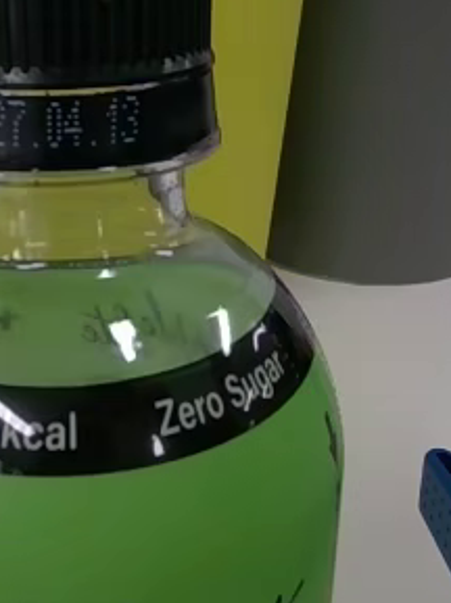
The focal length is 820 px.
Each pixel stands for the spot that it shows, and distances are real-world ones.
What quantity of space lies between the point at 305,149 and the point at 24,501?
433mm

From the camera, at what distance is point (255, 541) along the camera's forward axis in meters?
0.077

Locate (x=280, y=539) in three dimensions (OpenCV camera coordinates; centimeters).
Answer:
(0.5, 2.2, 8.0)

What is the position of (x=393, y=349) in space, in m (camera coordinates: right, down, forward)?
(0.086, 0.024, 0.440)

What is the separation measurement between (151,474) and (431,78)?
41.7cm

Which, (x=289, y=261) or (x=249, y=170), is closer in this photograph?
(x=249, y=170)

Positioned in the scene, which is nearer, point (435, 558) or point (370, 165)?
point (435, 558)

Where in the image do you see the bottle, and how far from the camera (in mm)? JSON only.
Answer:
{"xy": [74, 579], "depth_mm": 70}

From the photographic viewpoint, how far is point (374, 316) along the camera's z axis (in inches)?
18.59

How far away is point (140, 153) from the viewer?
0.079 meters

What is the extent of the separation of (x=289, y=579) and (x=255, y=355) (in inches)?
0.86

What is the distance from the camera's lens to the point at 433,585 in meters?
0.289

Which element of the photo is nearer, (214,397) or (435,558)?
(214,397)

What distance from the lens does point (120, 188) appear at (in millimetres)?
81

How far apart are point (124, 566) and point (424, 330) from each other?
1.324ft

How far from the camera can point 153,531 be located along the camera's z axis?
72mm

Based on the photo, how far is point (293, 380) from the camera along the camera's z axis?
8.4cm

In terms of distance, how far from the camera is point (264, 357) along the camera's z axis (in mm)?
82
